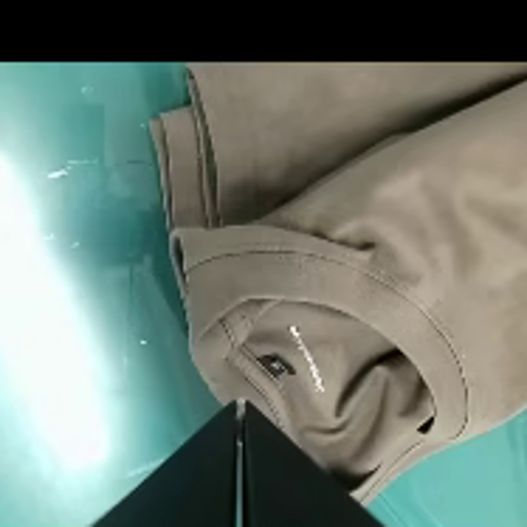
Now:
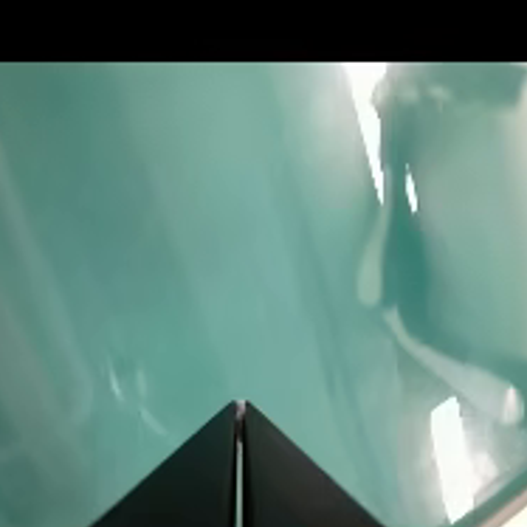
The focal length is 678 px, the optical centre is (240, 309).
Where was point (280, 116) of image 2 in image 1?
out of view
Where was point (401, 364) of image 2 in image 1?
out of view
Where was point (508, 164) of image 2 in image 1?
out of view
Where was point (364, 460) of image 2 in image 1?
out of view
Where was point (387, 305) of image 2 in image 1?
out of view
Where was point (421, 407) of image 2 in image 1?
out of view
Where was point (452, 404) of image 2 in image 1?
out of view
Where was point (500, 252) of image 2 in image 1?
out of view
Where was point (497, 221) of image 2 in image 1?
out of view
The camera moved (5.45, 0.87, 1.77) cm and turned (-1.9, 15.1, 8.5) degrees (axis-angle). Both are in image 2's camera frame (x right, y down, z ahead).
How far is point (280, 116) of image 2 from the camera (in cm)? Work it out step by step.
In image 1: out of view, so can't triangulate
Estimated depth: about 40.9 cm
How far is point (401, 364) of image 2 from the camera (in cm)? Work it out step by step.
In image 1: out of view, so can't triangulate
Estimated depth: about 50.4 cm
